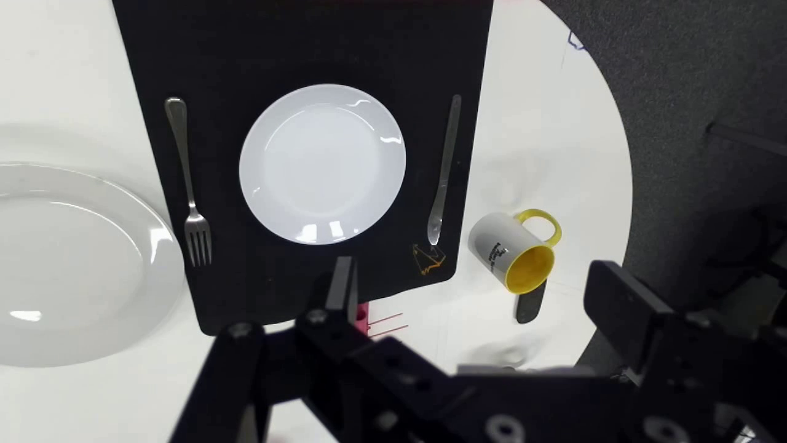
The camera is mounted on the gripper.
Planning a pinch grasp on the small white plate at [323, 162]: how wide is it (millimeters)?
around 190 millimeters
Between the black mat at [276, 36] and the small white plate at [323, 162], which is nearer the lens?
the black mat
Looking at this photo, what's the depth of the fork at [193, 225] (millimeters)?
around 461 millimeters
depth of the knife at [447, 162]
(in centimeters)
around 54.9 centimeters
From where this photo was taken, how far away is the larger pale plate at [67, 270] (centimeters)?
around 43.3 centimeters
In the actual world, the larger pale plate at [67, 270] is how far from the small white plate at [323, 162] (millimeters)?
around 284 millimeters
